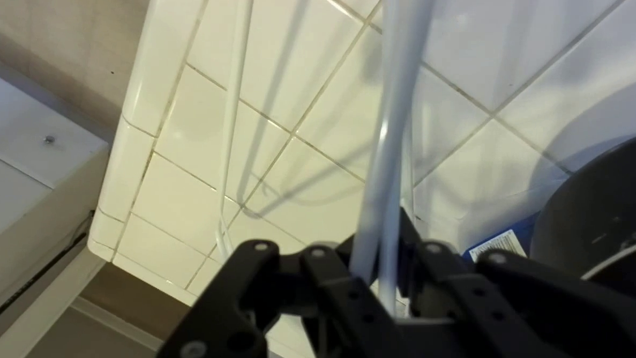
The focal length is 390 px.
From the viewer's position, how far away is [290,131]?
34.2cm

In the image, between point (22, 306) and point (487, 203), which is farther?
point (22, 306)

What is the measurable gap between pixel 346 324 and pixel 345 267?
2.9 cm

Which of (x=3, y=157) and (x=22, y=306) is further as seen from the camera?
(x=22, y=306)

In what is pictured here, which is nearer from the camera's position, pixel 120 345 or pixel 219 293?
pixel 219 293

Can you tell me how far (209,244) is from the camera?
1.530ft

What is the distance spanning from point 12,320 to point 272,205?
1.84 metres

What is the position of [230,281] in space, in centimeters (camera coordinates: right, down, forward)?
(-2.4, 2.8, 10.7)

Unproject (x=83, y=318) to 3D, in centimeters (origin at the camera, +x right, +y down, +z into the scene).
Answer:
(-165.3, 98.7, 275.6)

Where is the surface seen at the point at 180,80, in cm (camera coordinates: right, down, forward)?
(-11.8, -8.4, 33.8)

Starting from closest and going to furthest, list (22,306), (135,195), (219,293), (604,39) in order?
(219,293) → (604,39) → (135,195) → (22,306)

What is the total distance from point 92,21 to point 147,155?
1359 millimetres

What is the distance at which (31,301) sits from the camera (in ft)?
5.66

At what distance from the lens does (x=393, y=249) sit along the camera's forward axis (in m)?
0.13

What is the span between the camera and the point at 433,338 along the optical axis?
89 millimetres

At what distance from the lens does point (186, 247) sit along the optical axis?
0.48 m

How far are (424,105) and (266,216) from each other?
0.660 ft

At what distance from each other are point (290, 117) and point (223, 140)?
0.244 feet

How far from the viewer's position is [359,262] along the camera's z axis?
4.77 inches

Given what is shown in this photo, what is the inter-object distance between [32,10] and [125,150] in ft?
4.97

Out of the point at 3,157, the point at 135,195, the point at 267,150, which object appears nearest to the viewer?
the point at 267,150

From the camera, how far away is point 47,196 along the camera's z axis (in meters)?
1.38

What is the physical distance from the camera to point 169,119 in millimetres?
366
